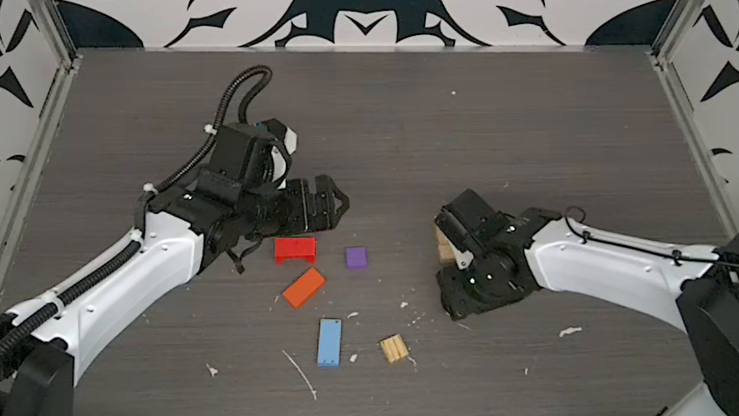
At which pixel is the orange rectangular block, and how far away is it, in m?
(310, 282), 0.924 m
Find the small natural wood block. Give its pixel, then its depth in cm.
(396, 349), 85.9 cm
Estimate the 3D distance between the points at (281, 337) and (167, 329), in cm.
16.1
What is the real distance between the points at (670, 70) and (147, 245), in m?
1.121
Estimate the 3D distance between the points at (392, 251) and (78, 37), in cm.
76.4
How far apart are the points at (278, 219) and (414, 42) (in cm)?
62.9
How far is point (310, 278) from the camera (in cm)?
92.5
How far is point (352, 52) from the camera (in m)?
1.259
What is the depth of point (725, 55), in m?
1.087
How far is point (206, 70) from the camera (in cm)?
123.8
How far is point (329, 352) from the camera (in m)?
0.857
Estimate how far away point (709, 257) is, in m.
0.510
